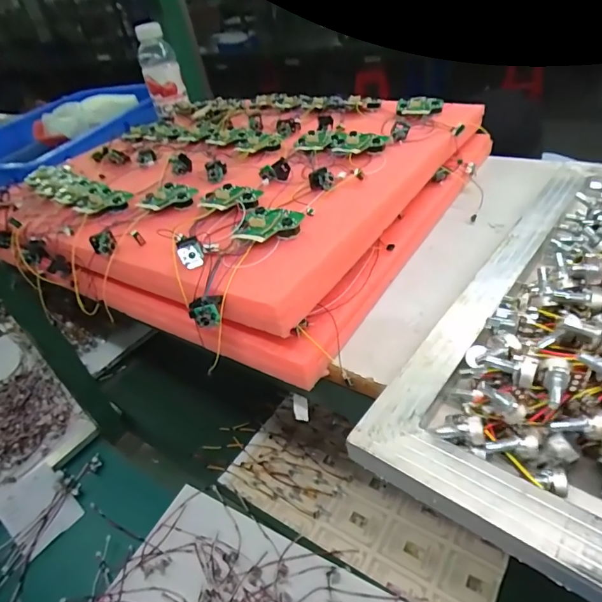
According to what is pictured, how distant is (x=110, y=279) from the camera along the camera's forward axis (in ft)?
1.288

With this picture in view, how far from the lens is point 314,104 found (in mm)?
604

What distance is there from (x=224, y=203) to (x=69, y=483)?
0.707 metres

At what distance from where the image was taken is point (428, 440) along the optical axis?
256 mm

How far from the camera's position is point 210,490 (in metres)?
0.787

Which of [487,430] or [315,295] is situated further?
[315,295]

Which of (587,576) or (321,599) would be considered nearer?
(587,576)

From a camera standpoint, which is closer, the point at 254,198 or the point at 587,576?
the point at 587,576

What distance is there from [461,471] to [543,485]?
0.137 ft

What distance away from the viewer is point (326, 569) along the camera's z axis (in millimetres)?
640

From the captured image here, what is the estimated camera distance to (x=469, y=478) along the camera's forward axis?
23.4cm

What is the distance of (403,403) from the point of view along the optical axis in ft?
0.911

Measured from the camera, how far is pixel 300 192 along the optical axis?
0.419 m

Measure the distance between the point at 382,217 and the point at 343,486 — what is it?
1.771 feet

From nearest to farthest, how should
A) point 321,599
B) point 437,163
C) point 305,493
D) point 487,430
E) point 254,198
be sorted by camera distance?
1. point 487,430
2. point 254,198
3. point 437,163
4. point 321,599
5. point 305,493

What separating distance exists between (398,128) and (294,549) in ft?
2.018

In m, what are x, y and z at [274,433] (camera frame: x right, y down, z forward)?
(-0.052, 0.259, 0.868)

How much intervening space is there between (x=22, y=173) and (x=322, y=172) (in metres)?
0.430

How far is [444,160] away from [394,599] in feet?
1.914

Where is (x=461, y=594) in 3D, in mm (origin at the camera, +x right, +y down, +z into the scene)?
(221, 405, 613)

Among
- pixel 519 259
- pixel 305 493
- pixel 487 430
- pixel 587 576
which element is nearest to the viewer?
pixel 587 576

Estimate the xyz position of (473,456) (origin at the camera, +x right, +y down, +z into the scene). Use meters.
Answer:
(0.095, 0.086, 0.245)

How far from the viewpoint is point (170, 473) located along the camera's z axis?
831mm
